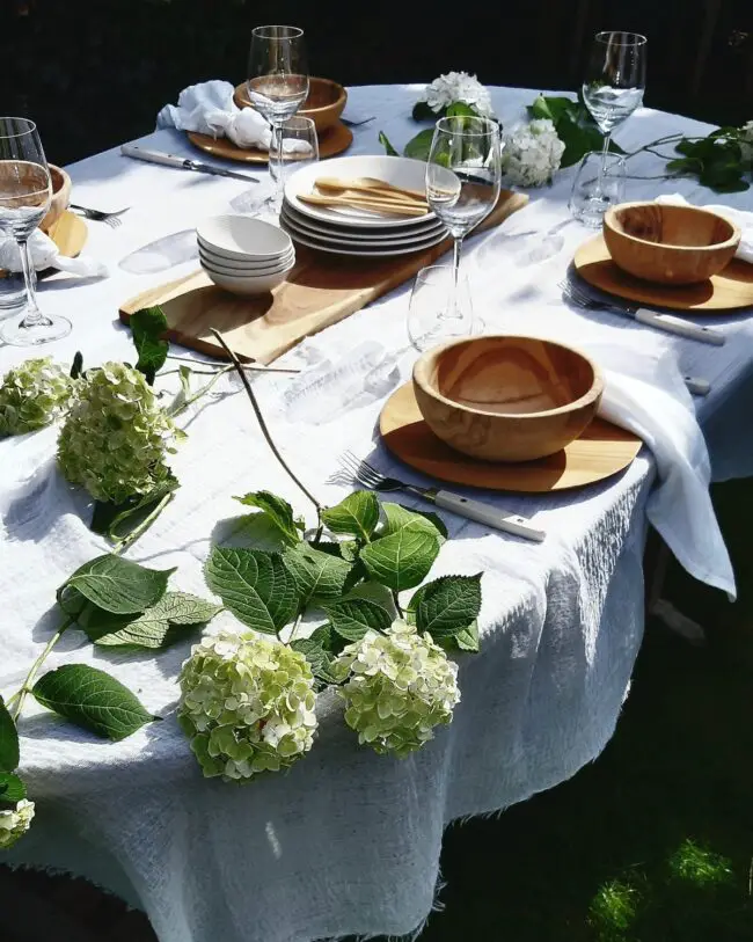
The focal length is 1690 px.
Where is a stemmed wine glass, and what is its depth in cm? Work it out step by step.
Pixel: (461, 183)
Opposite edges: (450, 331), (468, 118)
Span in pixels = sqrt((468 - 450)^2 + (331 - 118)^2) = 214 px
True span ≈ 23.6 cm
Depth = focal length * true span / span in pixels = 1690 * 23.6 / 214 = 186.4 cm
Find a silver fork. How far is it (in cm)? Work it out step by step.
Pixel: (444, 499)
Opposite edges: (340, 460), (543, 534)
Span in pixels = sqrt((543 - 340)^2 + (534 - 460)^2) = 216 px
True span ≈ 20.8 cm
Depth = focal length * true span / span in pixels = 1690 * 20.8 / 216 = 162.7 cm
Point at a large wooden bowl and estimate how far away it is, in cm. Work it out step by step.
Pixel: (506, 395)
Opposite edges: (416, 393), (599, 400)
Span in pixels = sqrt((599 - 416)^2 + (400 - 393)^2) = 183 px
True span ≈ 18.7 cm
Depth = focal length * true span / span in pixels = 1690 * 18.7 / 183 = 172.7 cm
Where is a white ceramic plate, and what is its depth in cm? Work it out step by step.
Pixel: (358, 250)
Opposite edges: (280, 224), (440, 241)
Span in pixels = sqrt((440 - 280)^2 + (241 - 224)^2) = 161 px
True span ≈ 19.8 cm
Depth = focal length * true span / span in pixels = 1690 * 19.8 / 161 = 207.8 cm
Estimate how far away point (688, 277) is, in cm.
201.4
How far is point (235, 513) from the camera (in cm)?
161.3
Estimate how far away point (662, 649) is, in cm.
254.0
